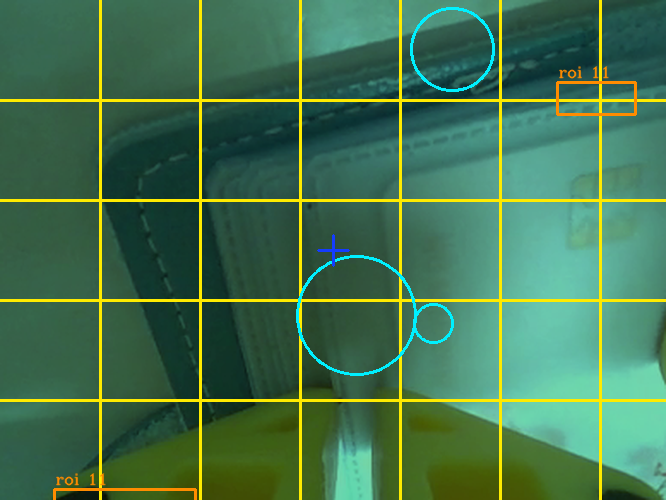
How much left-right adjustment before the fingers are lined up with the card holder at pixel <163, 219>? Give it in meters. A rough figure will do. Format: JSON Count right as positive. {"right_m": -0.02}
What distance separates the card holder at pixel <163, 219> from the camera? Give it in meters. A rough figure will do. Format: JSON {"estimate_m": 0.07}
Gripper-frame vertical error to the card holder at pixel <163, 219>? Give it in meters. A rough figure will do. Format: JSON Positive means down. {"down_m": -0.04}
